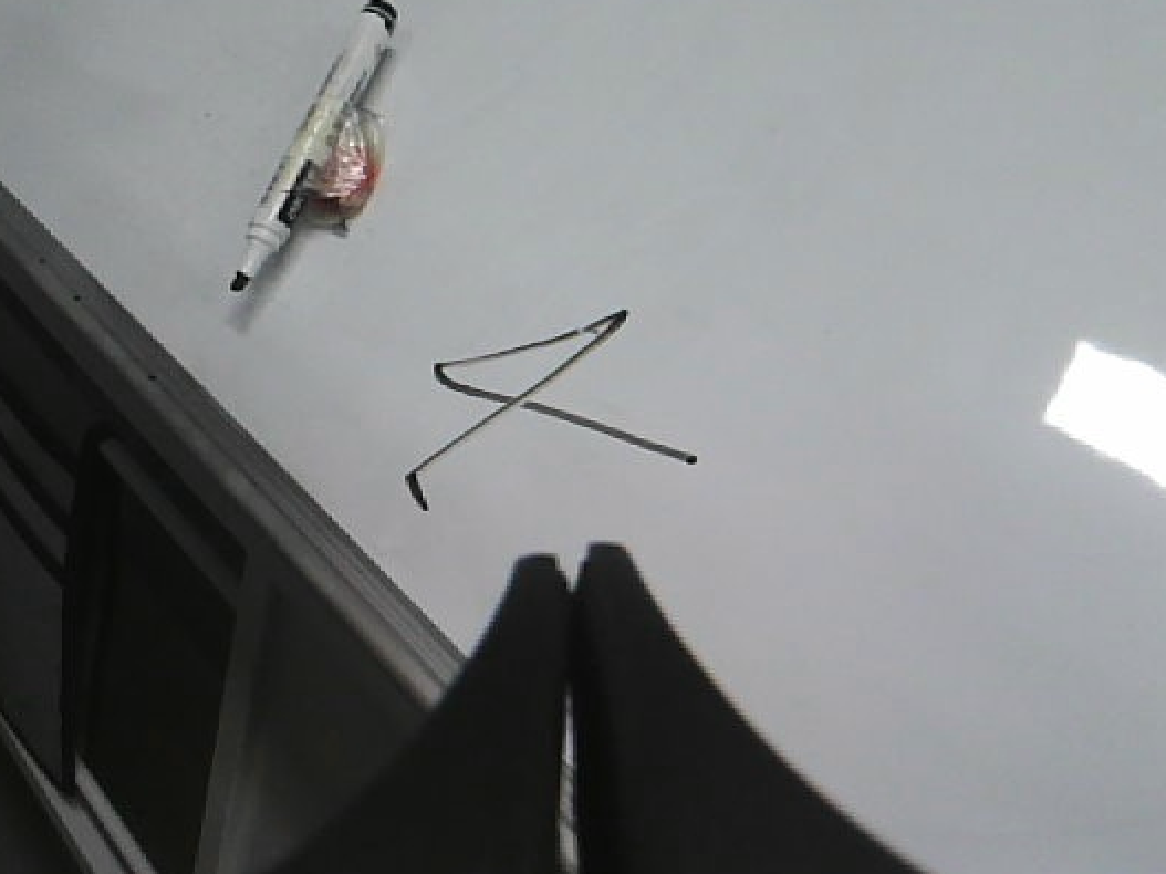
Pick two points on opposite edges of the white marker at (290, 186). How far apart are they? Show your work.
Physical size ≈ 13.8 cm
Opposite edges: (236, 290), (386, 4)
Apparent size = √((386 - 236)² + (290 - 4)²) = 323 px
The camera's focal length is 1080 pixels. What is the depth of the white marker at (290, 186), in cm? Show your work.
Depth = focal length · physical size / apparent size = 1080 · 13.8 / 323 = 46.1 cm
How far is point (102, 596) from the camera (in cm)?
59.4
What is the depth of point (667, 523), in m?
0.338
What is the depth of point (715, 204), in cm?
38.7
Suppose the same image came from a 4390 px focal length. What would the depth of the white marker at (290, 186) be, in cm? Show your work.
Depth = focal length · physical size / apparent size = 4390 · 13.8 / 323 = 187.6 cm
